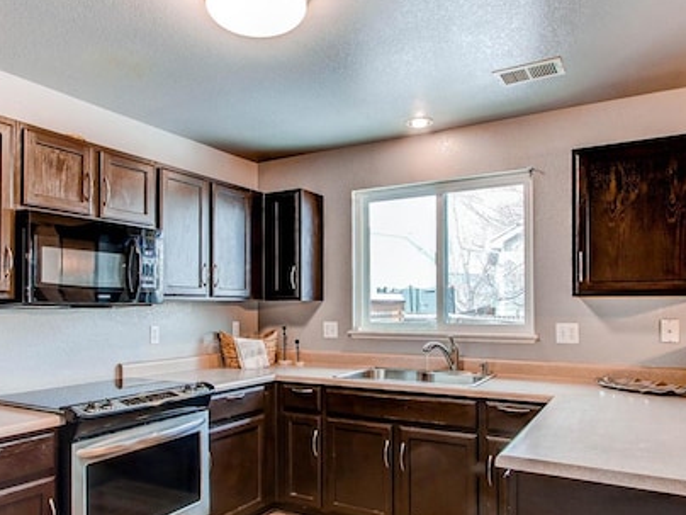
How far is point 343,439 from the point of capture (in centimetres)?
307

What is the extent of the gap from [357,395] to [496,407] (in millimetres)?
782

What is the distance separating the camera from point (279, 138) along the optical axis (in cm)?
368

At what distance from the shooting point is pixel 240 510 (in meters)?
2.96

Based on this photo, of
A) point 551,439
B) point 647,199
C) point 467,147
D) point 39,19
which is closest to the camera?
point 551,439

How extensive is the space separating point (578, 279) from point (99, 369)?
104 inches

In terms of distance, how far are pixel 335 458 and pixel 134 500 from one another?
1.18 m

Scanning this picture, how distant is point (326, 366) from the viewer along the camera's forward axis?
3799 millimetres

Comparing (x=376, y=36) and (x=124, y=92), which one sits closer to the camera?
(x=376, y=36)

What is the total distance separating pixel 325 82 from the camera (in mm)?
2744

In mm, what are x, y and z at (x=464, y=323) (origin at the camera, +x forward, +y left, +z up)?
(3471, -780, -436)

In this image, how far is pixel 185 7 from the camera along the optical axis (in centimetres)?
206

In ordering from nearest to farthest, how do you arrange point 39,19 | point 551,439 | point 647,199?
1. point 551,439
2. point 39,19
3. point 647,199

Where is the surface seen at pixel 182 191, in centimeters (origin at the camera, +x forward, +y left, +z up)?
(322, 97, 39)

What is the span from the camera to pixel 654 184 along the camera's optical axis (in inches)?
104

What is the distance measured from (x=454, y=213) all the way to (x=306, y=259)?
3.44 feet

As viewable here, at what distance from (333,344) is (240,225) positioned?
1.07m

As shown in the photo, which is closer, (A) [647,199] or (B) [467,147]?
(A) [647,199]

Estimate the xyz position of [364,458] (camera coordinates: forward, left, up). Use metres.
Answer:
(2.99, -0.12, -1.15)

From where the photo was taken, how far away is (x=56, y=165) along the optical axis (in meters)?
2.52

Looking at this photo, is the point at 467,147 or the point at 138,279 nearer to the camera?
the point at 138,279

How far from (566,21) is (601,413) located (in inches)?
61.8

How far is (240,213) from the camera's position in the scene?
3.70 metres
